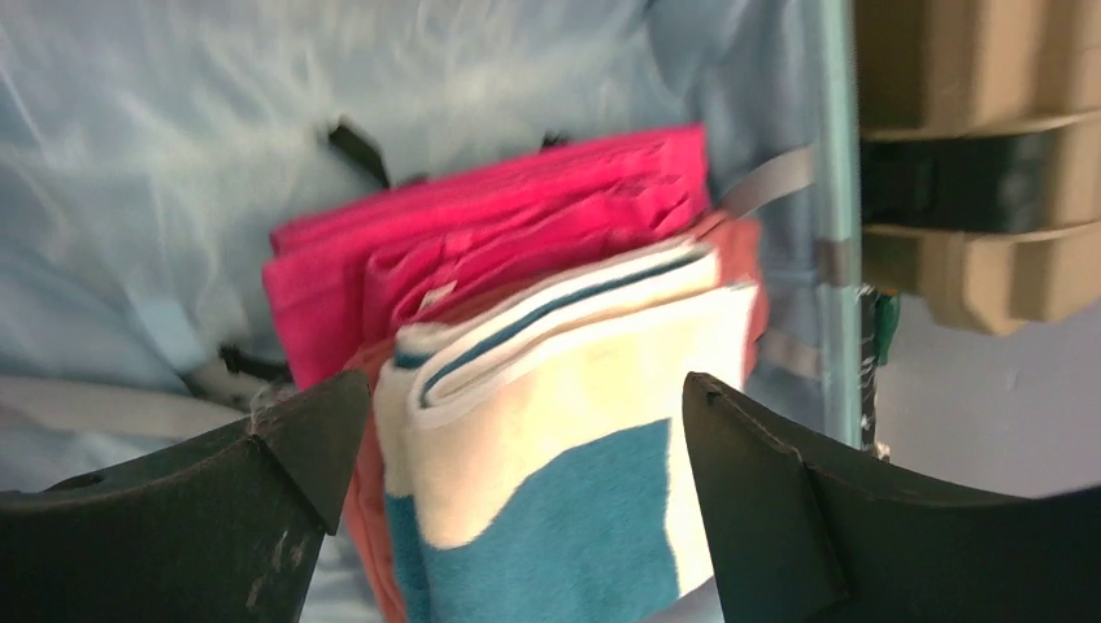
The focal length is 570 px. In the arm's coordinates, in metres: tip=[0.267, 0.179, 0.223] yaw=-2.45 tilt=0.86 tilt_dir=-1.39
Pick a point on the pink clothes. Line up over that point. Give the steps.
Pink clothes: at (494, 234)
Spot straight below the gripper: (459, 352)
Gap right in the image ≈ 0.038 m
Gap up in the image ≈ 0.038 m
Image right, in the arm's axes = (cos(yaw), sin(yaw)) = (cos(-2.45), sin(-2.45)) = (-0.770, -0.638)
Image up, in the arm's axes = (-sin(yaw), cos(yaw)) = (0.638, -0.770)
Move = gap right × image right + gap up × image up = 0.038 × (-0.770, -0.638) + 0.038 × (0.638, -0.770) = (-0.005, -0.054) m
Target = tip + move = (0.267, 0.179) + (-0.005, -0.054) = (0.262, 0.125) m
Distance to move = √((-0.005)² + (-0.054)²) = 0.054 m
Lined up to begin with (within 0.02 m)? 0.054 ≥ 0.02, so no
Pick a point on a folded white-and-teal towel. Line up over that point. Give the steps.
Folded white-and-teal towel: at (571, 441)
Spot straight below the gripper: (459, 352)
Gap right in the image ≈ 0.051 m
Gap up in the image ≈ -0.045 m
Image right, in the arm's axes = (cos(yaw), sin(yaw)) = (cos(-2.45), sin(-2.45)) = (-0.770, -0.638)
Image up, in the arm's axes = (-sin(yaw), cos(yaw)) = (0.638, -0.770)
Move = gap right × image right + gap up × image up = 0.051 × (-0.770, -0.638) + (-0.045) × (0.638, -0.770) = (-0.068, 0.002) m
Target = tip + move = (0.267, 0.179) + (-0.068, 0.002) = (0.199, 0.181) m
Distance to move = √((-0.068)² + 0.002²) = 0.068 m
Lined up to begin with (within 0.02 m)? 0.068 ≥ 0.02, so no
